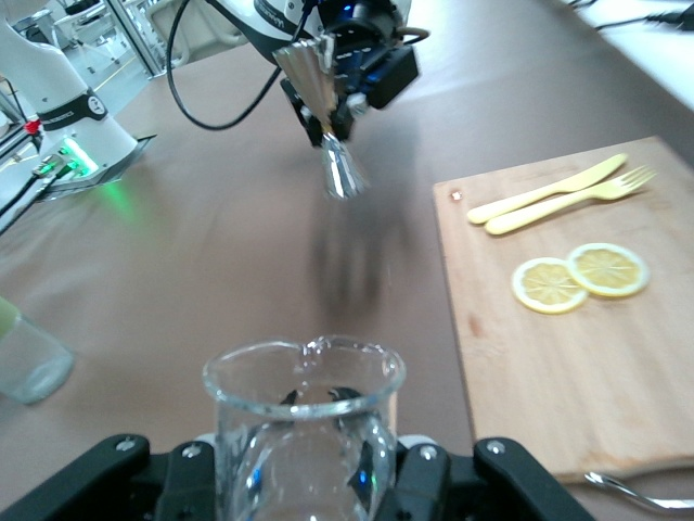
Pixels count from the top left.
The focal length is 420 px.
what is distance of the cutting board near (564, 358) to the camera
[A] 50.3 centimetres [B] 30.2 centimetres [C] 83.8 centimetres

B

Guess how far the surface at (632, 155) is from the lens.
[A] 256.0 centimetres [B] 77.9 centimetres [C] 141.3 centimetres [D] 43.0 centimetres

D

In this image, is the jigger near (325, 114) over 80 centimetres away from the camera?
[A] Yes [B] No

B

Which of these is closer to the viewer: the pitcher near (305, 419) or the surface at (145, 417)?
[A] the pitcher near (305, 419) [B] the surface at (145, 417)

A

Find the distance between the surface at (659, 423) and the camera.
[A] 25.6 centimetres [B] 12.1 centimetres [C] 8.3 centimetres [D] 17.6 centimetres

A

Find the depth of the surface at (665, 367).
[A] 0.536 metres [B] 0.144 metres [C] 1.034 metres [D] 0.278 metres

D

